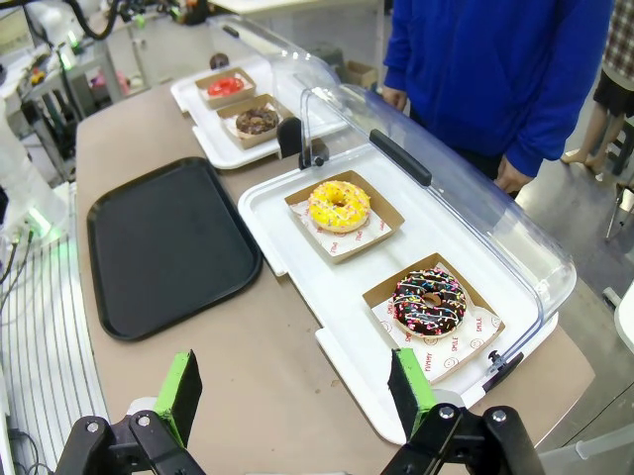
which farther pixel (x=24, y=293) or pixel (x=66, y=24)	Pixel (x=66, y=24).
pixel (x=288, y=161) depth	66.3 centimetres.
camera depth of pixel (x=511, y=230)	33.6 centimetres.
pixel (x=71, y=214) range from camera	81.7 centimetres.
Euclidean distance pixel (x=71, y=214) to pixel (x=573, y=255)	206.9 centimetres.
